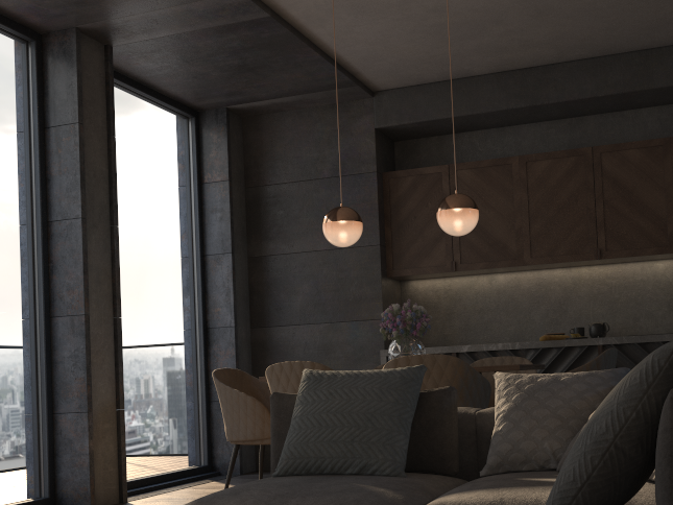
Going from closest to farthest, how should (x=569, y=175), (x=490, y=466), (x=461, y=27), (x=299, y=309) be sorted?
(x=490, y=466) < (x=461, y=27) < (x=569, y=175) < (x=299, y=309)

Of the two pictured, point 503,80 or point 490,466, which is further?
point 503,80

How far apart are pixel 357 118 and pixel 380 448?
187 inches

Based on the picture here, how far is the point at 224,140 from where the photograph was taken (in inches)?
304

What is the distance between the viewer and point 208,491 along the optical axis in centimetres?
628

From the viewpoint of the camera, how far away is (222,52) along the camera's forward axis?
6.51m

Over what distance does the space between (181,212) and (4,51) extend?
80.8 inches

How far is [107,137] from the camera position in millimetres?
6220

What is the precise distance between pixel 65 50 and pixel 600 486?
4.99m

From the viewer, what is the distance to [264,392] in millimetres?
5755

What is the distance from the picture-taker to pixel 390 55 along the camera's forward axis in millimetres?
6821

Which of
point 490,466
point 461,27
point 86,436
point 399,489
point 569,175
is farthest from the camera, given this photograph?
point 569,175

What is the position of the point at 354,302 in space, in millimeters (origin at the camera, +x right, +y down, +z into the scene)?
(145, 405, 7484)

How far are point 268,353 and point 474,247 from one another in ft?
6.32

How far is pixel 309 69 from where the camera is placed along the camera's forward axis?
272 inches

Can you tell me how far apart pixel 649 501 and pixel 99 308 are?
4.20 metres

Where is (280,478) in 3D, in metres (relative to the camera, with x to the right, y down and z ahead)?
(-0.21, 0.82, 3.32)

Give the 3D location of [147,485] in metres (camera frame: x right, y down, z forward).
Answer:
(-1.36, 1.68, 6.59)

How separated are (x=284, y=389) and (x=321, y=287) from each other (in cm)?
302

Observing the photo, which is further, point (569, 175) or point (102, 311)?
point (569, 175)

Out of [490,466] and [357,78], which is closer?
[490,466]

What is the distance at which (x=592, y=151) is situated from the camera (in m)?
7.04

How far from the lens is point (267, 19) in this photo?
596cm
